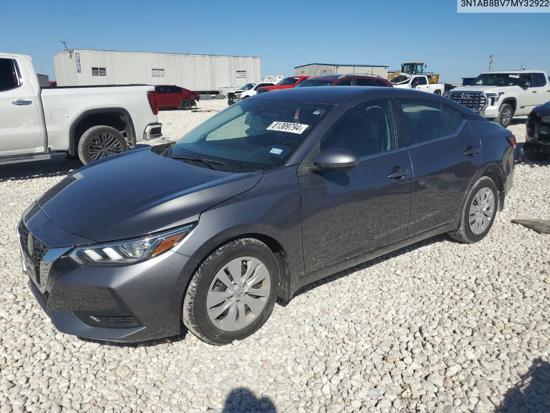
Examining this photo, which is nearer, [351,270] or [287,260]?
[287,260]

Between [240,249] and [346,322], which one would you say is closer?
[240,249]

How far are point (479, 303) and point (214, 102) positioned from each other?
1300 inches

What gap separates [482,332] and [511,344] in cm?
21

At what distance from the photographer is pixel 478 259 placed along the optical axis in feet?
14.6

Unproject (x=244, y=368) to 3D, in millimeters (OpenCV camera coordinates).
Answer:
(-193, 1033, 2816)

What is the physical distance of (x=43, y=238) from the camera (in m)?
2.79

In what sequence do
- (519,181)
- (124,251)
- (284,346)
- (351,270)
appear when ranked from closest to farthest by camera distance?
(124,251) < (284,346) < (351,270) < (519,181)

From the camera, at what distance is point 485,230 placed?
482 cm

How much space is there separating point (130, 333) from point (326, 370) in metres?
1.24

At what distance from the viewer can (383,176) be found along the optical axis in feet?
11.8

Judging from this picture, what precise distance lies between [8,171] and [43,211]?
6083mm

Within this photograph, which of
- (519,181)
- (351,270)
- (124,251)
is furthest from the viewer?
(519,181)

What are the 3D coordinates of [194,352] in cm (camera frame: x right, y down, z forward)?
(-54, 98, 297)

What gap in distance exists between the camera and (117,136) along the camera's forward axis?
26.4 ft

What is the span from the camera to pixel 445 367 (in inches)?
112

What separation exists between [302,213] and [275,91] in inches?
70.2

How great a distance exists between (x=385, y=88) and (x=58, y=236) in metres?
2.88

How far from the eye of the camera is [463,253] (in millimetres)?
4573

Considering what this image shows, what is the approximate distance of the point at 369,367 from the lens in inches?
112

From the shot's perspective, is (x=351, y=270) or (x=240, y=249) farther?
(x=351, y=270)

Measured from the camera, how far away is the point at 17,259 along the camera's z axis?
431 centimetres

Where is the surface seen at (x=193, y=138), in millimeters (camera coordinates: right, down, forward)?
(-744, -619, 4053)
